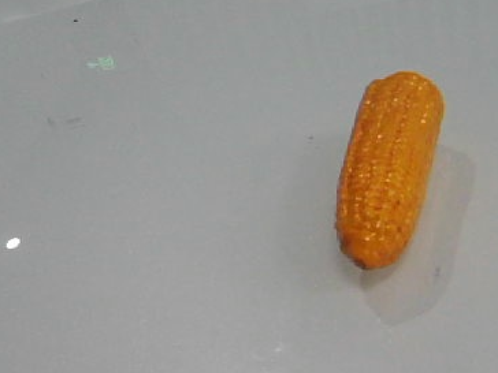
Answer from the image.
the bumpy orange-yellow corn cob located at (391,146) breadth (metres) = 0.04
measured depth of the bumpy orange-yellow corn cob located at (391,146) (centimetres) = 33
